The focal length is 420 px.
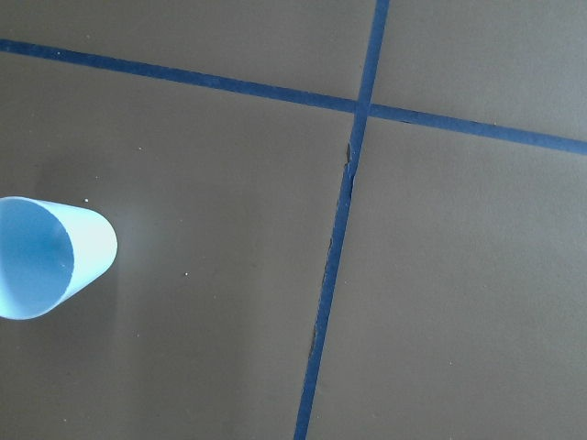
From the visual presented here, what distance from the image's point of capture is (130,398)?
352mm

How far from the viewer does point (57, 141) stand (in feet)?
1.118

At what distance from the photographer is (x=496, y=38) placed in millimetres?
329

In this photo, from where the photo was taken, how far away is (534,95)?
331mm

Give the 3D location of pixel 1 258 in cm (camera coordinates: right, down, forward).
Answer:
(-21.0, 2.9, 30.3)

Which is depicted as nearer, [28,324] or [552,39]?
[552,39]

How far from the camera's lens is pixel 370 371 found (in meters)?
0.347

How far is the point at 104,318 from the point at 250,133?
19.4cm

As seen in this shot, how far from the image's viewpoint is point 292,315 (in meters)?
0.345

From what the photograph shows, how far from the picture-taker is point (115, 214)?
0.343 meters

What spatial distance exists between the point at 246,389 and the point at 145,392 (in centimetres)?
8.4

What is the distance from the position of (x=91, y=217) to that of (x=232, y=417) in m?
0.196

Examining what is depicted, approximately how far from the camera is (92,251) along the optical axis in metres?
0.289

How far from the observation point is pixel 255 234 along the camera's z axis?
0.342m

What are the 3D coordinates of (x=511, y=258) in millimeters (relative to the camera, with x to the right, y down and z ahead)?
(173, 32, 339)

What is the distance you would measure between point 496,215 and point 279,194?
17.4cm

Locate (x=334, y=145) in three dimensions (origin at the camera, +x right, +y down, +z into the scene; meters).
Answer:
(0.031, -0.058, 0.337)

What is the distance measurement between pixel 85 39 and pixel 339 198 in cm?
23.8

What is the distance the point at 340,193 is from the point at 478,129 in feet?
0.390
